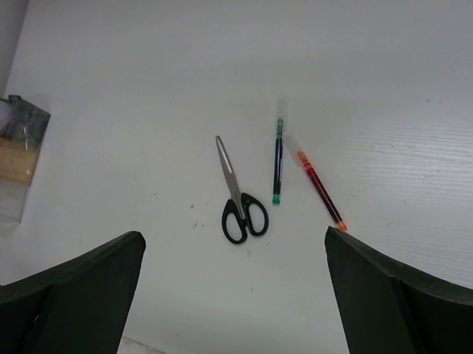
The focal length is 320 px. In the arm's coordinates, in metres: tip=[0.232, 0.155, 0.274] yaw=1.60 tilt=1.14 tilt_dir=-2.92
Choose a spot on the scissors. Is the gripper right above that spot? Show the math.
Scissors: at (240, 201)
Going straight down, the gripper lands at: (323, 256)
Offset right in the picture ~ -0.101 m
Offset up in the picture ~ 0.073 m
Picture right, in the arm's axes = (cos(yaw), sin(yaw)) = (cos(1.60), sin(1.60)) = (-0.029, 1.000)
Picture up, in the arm's axes = (-sin(yaw), cos(yaw)) = (-1.000, -0.029)
Move = offset right * picture right + offset up * picture up = -0.101 * (-0.029, 1.000) + 0.073 * (-1.000, -0.029) = (-0.070, -0.103) m
Goal = tip + move = (0.232, 0.155) + (-0.070, -0.103) = (0.162, 0.052) m
Distance to move = sqrt((-0.070)**2 + (-0.103)**2) = 0.125 m
Lined up (within 0.02 m)? 0.125 >= 0.02, so no
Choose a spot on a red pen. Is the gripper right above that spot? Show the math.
Red pen: at (292, 144)
Going straight down, the gripper lands at: (323, 256)
Offset right in the picture ~ -0.028 m
Offset up in the picture ~ 0.142 m
Picture right, in the arm's axes = (cos(yaw), sin(yaw)) = (cos(1.60), sin(1.60)) = (-0.029, 1.000)
Picture up, in the arm's axes = (-sin(yaw), cos(yaw)) = (-1.000, -0.029)
Move = offset right * picture right + offset up * picture up = -0.028 * (-0.029, 1.000) + 0.142 * (-1.000, -0.029) = (-0.141, -0.032) m
Goal = tip + move = (0.232, 0.155) + (-0.141, -0.032) = (0.091, 0.123) m
Distance to move = sqrt((-0.141)**2 + (-0.032)**2) = 0.145 m
Lined up (within 0.02 m)? 0.145 >= 0.02, so no
